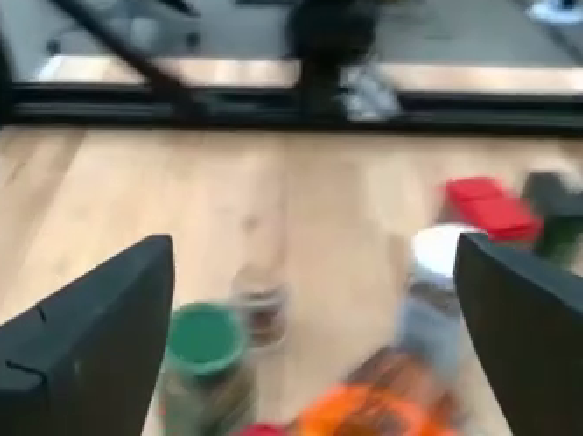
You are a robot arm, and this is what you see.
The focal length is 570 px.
1. Is the orange-red packet located at column 375, row 429 sitting left or right of the green-lidded jar located at column 207, row 386 in the photo?
right
2. After a forward step of 7.4 centimetres, would the gripper's fingertips sit short of the orange-red packet located at column 375, row 429?
Yes
